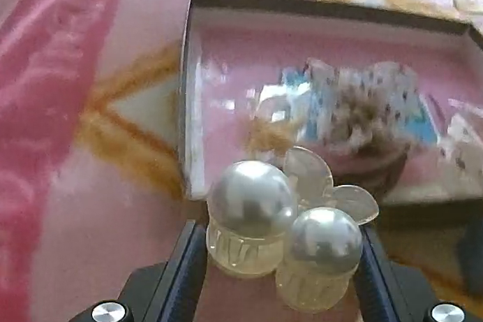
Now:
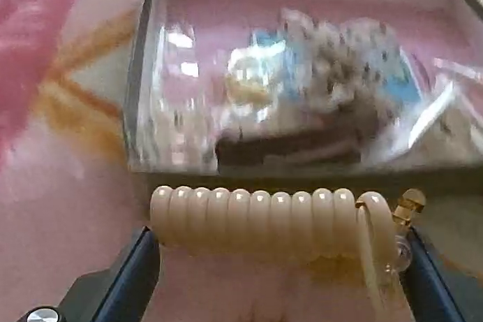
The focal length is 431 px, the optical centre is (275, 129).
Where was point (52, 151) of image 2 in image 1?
[98, 178]
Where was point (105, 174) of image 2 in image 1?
[152, 203]
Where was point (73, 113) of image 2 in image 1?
[116, 143]
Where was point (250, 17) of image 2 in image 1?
[280, 56]
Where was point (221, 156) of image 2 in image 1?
hidden
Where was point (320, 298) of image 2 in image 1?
[352, 316]
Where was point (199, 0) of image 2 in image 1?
[231, 37]
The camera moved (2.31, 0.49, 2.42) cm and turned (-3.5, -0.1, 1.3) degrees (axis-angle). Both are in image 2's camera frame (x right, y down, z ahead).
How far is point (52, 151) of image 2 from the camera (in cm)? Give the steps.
Match in image 1: (98, 178)
Lens distortion: too large to triangulate
Depth by eye ≈ 23.5 cm
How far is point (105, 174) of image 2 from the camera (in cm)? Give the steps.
Match in image 1: (152, 203)
Lens distortion: too large to triangulate
Depth by eye ≈ 22.9 cm
